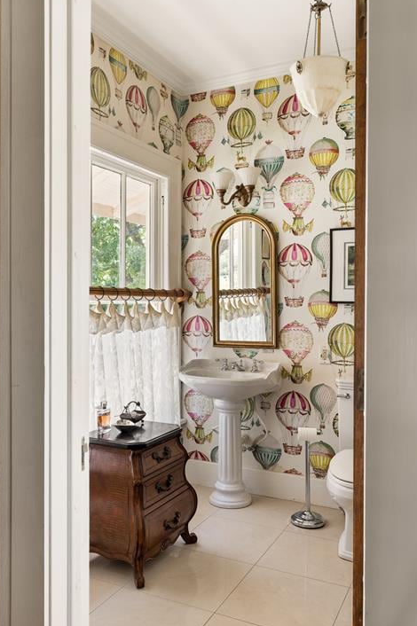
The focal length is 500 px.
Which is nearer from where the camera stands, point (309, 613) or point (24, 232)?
point (24, 232)

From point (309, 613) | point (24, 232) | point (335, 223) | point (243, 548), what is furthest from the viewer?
point (335, 223)

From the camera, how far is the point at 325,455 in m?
3.23

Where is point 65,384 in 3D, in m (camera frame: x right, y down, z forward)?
(-0.34, 0.17, 1.18)

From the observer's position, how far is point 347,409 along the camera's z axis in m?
2.99

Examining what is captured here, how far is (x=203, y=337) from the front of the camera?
3584 millimetres

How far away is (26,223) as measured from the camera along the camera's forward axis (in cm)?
114

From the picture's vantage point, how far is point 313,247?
3.22 meters

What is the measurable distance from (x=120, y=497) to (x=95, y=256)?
1.32 metres

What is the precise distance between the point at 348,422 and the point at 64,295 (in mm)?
2230

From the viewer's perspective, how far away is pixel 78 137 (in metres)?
1.21

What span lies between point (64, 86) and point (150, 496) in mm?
1839

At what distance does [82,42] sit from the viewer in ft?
3.98

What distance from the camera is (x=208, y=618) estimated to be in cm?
205

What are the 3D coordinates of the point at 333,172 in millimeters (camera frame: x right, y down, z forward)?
(781, -882, 3146)

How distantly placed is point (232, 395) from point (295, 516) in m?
0.81

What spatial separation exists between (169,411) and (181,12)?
2454 mm

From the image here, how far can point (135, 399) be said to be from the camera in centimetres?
312

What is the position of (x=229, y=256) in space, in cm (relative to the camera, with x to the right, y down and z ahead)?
(14, -39, 347)

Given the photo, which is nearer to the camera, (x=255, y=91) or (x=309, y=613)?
(x=309, y=613)

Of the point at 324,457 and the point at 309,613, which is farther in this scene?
the point at 324,457

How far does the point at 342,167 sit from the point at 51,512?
2679mm

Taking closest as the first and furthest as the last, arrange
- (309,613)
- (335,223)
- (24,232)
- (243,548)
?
(24,232), (309,613), (243,548), (335,223)
